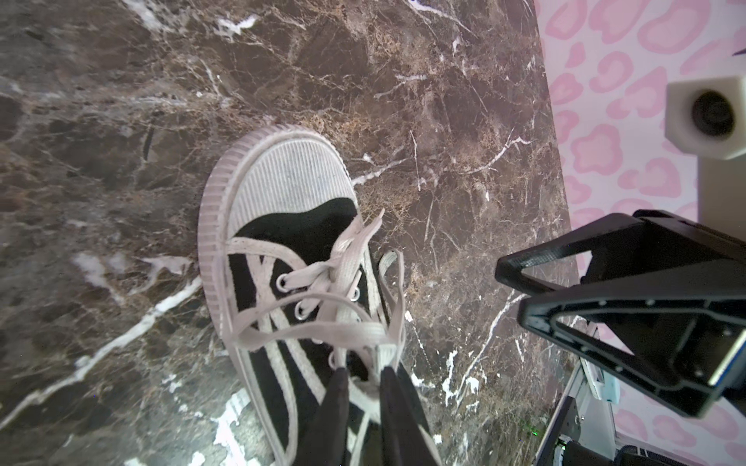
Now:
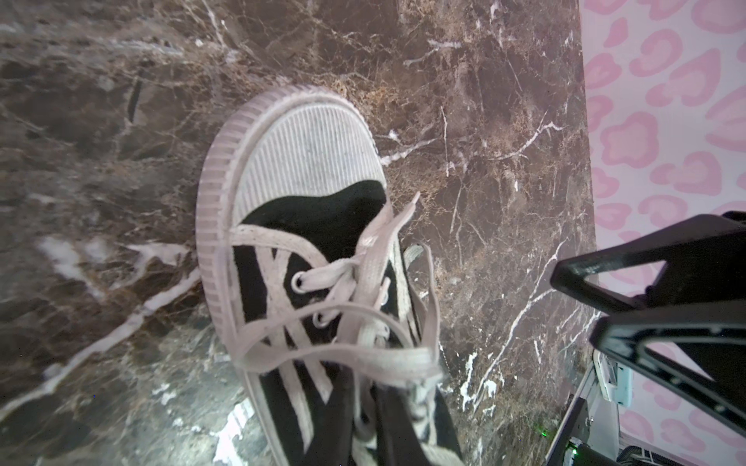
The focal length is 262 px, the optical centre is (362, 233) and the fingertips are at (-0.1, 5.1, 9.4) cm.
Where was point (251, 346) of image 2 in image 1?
[243, 328]
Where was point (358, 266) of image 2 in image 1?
[332, 268]
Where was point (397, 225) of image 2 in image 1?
[369, 234]
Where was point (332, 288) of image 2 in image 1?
[310, 286]
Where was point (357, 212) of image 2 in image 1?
[331, 224]
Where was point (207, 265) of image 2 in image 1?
[207, 271]
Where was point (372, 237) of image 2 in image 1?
[344, 244]
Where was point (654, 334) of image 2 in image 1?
[561, 310]
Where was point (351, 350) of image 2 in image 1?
[321, 325]
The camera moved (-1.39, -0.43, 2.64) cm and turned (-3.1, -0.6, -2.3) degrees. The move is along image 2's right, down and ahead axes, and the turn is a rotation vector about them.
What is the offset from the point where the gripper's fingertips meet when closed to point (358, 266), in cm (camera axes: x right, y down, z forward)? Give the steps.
Match in image 1: (332, 268)
Lens distortion: small
Without the rotation = (332, 268) rotated by (3.1, 0.6, 2.3) degrees = (334, 252)
Disparity in x = 334 - 358 = -24 px
Pixels from centre = 334 - 362 = -28 px
Depth = (focal length × move right - pixels from centre × move ahead) / disparity = (262 × (-1.39) - (-28) × 2.64) / (-24) = (-364.18 - (-73.92)) / (-24) = -290.26 / (-24) = 12.1 cm
Right of the camera = (x - centre x) × depth / focal length = (358 - 362) × 12.1 / 262 = -0.2 cm
Down from the camera = (y - centre y) × depth / focal length = (266 - 233) × 12.1 / 262 = 1.5 cm
From the fingertips = (right, down, depth) - fingertips = (-0.2, 1.5, 12.1) - (-0.1, 5.1, 9.4) = (-0.1, -3.6, 2.7) cm
Between the fingers? no
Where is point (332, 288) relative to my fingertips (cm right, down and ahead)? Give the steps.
Match in image 1: (310, 286)
Lens distortion: small
Without the rotation = (310, 286) rotated by (3.1, 0.6, 2.3) degrees = (312, 269)
Disparity in x = 312 - 332 = -20 px
Pixels from centre = 312 - 362 = -50 px
Depth = (focal length × move right - pixels from centre × move ahead) / disparity = (262 × (-1.39) - (-50) × 2.64) / (-20) = (-364.18 - (-132)) / (-20) = -232.18 / (-20) = 11.6 cm
Right of the camera ≈ -1.4 cm
Down from the camera ≈ 2.3 cm
From the fingertips = (right, down, depth) - fingertips = (-1.4, 2.3, 11.6) - (-0.1, 5.1, 9.4) = (-1.3, -2.8, 2.2) cm
Between the fingers? no
